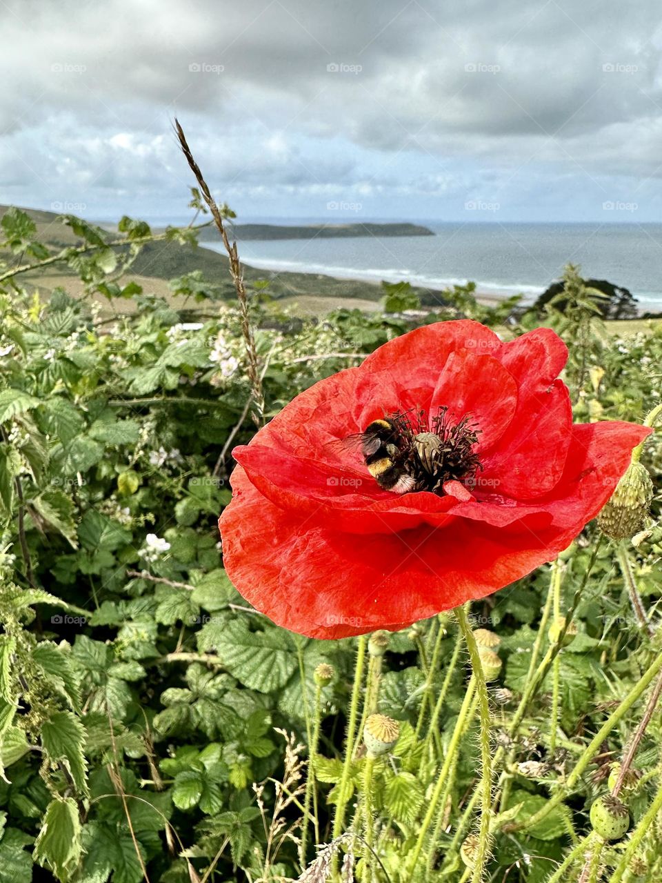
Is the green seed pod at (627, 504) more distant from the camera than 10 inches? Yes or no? no
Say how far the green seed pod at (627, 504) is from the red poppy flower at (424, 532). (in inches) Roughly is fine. about 2 inches
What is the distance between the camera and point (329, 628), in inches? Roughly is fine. about 7 inches
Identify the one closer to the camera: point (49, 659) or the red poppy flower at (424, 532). the red poppy flower at (424, 532)
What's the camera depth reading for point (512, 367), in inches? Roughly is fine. about 8 inches
